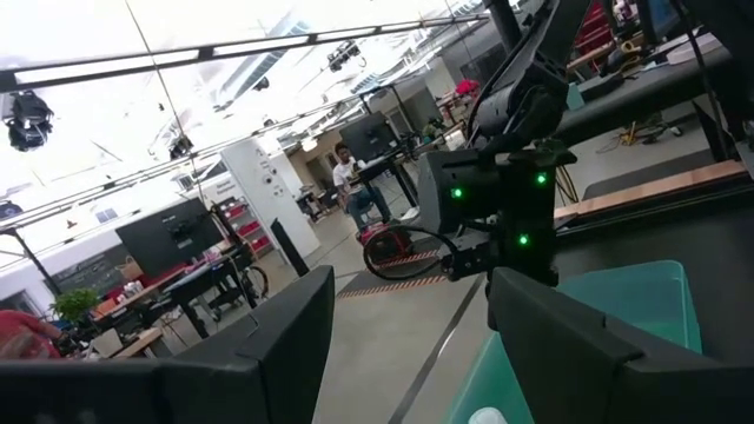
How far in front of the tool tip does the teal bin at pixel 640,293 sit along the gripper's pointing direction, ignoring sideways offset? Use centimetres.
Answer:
25.2cm
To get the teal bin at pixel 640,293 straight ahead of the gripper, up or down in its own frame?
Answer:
down
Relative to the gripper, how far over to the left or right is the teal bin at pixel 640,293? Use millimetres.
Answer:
264mm to the right
